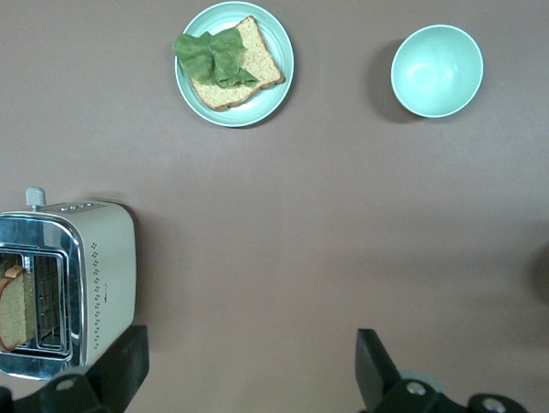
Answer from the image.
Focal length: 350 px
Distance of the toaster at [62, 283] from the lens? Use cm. approx. 49.3 centimetres
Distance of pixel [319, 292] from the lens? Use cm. approx. 64.4 centimetres
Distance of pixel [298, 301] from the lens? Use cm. approx. 64.9 centimetres
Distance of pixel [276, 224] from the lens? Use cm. approx. 63.6 centimetres
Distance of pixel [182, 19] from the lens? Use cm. approx. 60.7 centimetres
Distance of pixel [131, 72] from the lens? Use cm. approx. 62.4 centimetres
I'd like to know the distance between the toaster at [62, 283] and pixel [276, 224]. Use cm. approx. 34.4 centimetres
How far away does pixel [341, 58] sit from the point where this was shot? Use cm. approx. 59.3 centimetres
